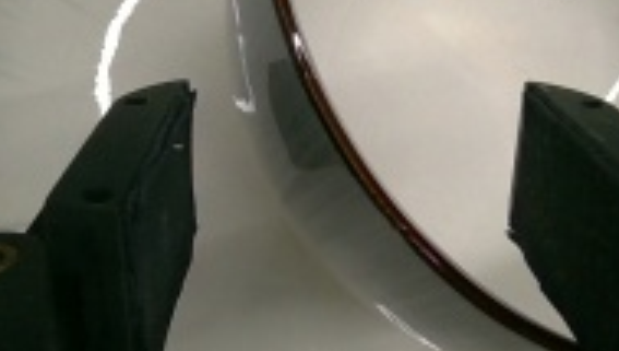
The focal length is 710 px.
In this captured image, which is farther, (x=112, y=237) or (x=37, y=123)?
(x=37, y=123)

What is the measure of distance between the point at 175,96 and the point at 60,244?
3.2 cm

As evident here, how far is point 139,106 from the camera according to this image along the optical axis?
0.096 meters

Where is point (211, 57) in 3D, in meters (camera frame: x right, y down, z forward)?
(-0.021, -0.026, 0.153)

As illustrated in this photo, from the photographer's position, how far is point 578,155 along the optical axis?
87mm

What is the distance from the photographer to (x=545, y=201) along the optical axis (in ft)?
0.315

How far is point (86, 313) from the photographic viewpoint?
0.245 ft

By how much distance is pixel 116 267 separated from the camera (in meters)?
0.073

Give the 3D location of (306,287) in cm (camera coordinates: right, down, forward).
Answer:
(-0.1, 2.2, 14.6)

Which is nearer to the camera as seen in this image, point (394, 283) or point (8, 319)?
point (8, 319)

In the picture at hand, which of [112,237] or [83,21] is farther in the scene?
[83,21]

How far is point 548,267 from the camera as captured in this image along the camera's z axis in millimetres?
96

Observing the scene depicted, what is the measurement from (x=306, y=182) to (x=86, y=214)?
0.103ft

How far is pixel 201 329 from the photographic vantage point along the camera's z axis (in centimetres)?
13.6

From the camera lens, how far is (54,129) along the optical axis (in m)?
0.132

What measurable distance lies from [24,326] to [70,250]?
12 millimetres

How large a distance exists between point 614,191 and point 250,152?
0.278ft

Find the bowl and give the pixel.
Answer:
[597, 24]
